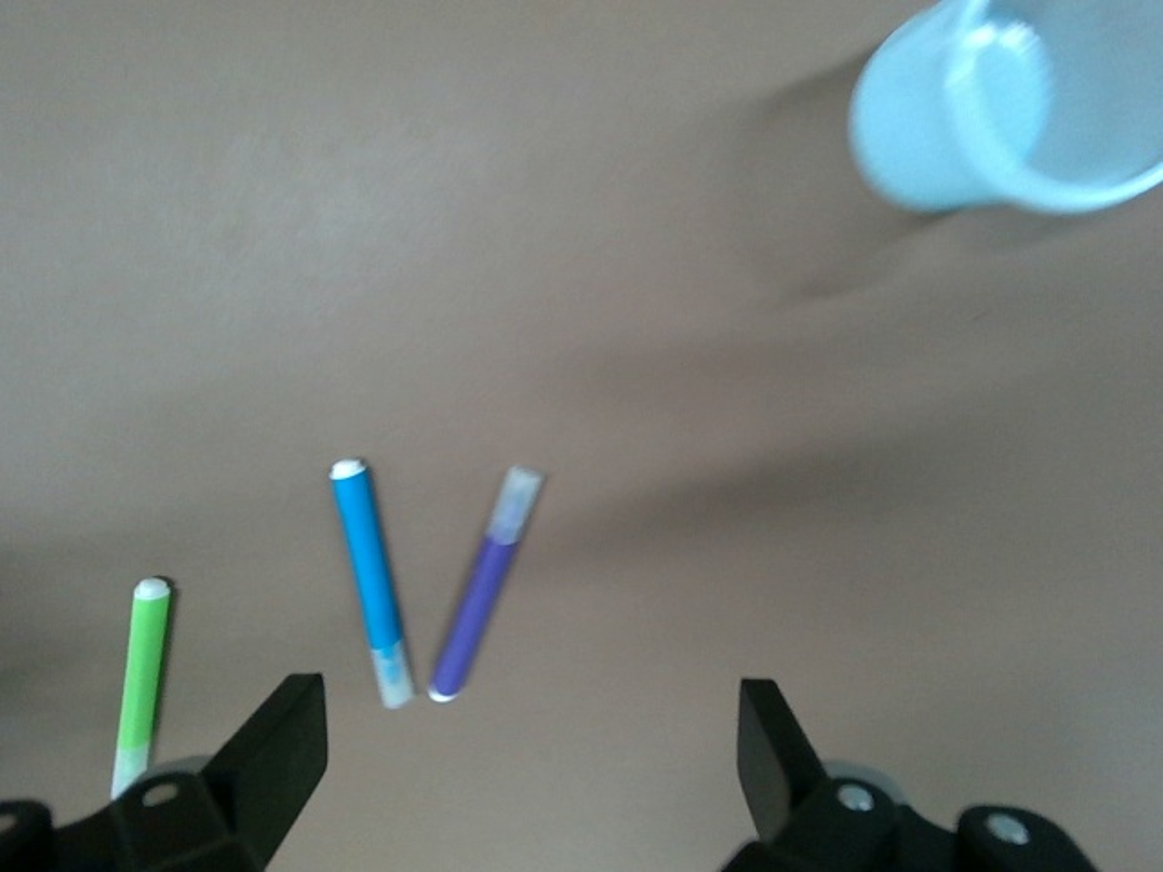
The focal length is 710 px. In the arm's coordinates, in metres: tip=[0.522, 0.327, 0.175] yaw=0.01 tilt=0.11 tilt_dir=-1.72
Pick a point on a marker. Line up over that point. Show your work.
Marker: at (522, 482)
Spot straight below the gripper: (566, 475)
Offset right in the image ≈ -0.021 m
Offset up in the image ≈ -0.001 m
Image right, in the arm's axes = (cos(yaw), sin(yaw)) = (cos(0.01), sin(0.01)) = (1.000, 0.010)
Image up, in the arm's axes = (-sin(yaw), cos(yaw)) = (-0.010, 1.000)
Move = offset right · image right + offset up · image up = -0.021 · (1.000, 0.010) + (-0.001) · (-0.010, 1.000) = (-0.021, -0.001) m
Goal = tip + move = (0.522, 0.327) + (-0.021, -0.001) = (0.501, 0.326) m
Length of the move = √((-0.021)² + (-0.001)²) = 0.021 m
Already lined up (within 0.02 m)? 0.021 ≥ 0.02, so no
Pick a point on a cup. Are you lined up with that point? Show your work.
Cup: at (1023, 104)
Spot straight below the gripper: (566, 475)
Offset right in the image ≈ 0.198 m
Offset up in the image ≈ 0.166 m
Image right, in the arm's axes = (cos(yaw), sin(yaw)) = (cos(0.01), sin(0.01)) = (1.000, 0.010)
Image up, in the arm's axes = (-sin(yaw), cos(yaw)) = (-0.010, 1.000)
Move = offset right · image right + offset up · image up = 0.198 · (1.000, 0.010) + 0.166 · (-0.010, 1.000) = (0.196, 0.168) m
Goal = tip + move = (0.522, 0.327) + (0.196, 0.168) = (0.718, 0.495) m
Length of the move = √(0.196² + 0.168²) = 0.258 m
Lined up (within 0.02 m)? 0.258 ≥ 0.02, so no
